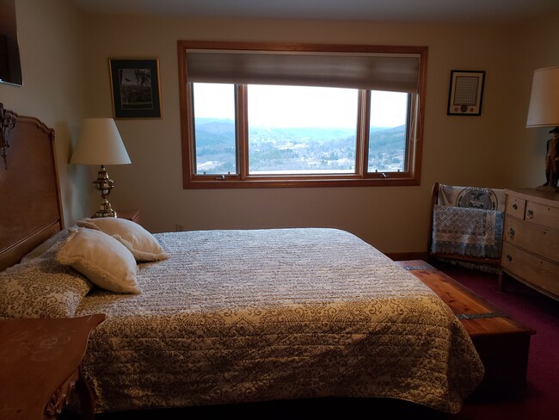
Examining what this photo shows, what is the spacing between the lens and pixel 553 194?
9.48ft

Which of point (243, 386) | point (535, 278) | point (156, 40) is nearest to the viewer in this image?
point (243, 386)

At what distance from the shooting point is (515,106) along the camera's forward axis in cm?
384

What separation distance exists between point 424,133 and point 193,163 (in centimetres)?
227

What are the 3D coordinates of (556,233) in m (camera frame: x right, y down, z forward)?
(1.85, 0.16, 2.64)

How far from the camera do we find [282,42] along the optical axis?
3.58 m

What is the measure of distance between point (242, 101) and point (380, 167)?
153 centimetres

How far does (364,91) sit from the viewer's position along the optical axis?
3.86 m

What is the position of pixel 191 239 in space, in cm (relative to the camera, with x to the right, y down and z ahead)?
(-58, 20, 262)

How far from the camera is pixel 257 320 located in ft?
5.08

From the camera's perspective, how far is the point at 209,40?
351cm

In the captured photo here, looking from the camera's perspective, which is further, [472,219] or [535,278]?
[472,219]

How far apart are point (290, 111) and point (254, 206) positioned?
99cm

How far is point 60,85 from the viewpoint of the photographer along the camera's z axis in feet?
9.35

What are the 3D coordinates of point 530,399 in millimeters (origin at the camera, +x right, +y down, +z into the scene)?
(1245, 941, 1968)

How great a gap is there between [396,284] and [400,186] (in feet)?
7.71

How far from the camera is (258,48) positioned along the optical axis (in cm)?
356

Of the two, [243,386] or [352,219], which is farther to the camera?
[352,219]

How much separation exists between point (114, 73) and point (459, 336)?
3343 mm

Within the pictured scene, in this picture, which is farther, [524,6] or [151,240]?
[524,6]

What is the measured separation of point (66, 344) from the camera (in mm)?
1094

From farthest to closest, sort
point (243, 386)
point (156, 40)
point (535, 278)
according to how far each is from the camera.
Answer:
point (156, 40), point (535, 278), point (243, 386)

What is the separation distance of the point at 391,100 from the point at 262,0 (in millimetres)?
1605
